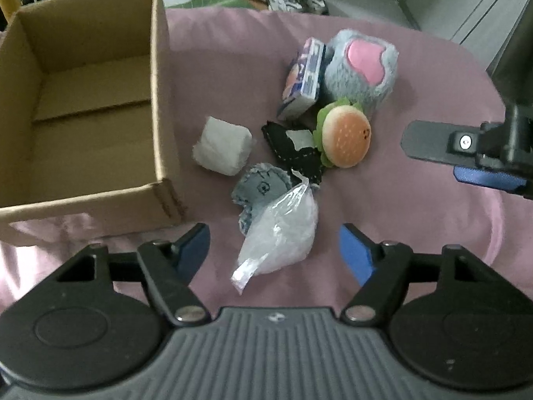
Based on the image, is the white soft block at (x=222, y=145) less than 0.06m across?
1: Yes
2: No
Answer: 1: Yes
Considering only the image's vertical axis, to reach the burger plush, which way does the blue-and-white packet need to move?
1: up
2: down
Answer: 2: down
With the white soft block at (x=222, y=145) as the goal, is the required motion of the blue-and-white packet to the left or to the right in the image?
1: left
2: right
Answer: 1: left
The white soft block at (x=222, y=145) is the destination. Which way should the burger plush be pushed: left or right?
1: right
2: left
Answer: 2: left
